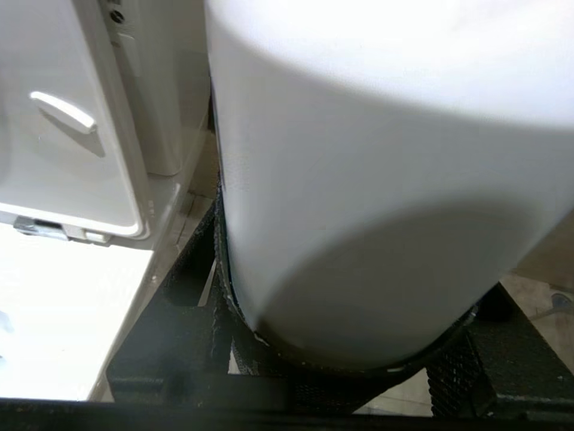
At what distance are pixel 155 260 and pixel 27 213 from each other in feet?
0.45

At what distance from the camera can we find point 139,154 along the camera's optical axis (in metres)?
0.35

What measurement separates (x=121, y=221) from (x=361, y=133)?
0.40 m

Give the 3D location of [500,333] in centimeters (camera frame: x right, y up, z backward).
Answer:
(4.3, -2.4, -7.7)

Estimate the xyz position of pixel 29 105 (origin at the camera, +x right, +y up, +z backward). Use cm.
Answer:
(-20.1, 8.6, -29.9)

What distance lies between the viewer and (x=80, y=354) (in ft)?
1.26

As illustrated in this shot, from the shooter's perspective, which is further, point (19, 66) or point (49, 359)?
point (49, 359)

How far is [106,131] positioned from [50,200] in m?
0.13

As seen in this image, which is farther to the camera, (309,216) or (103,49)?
(103,49)

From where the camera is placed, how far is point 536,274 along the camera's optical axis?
0.88 metres

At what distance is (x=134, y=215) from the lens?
0.39 metres

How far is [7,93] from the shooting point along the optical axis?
0.955 feet

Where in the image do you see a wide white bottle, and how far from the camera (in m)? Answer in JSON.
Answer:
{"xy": [383, 180], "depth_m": 0.045}

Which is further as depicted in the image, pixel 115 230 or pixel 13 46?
pixel 115 230

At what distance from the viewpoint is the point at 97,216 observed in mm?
400

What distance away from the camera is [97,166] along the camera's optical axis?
344mm

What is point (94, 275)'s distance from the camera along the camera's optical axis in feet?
1.38

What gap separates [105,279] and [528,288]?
3.119ft
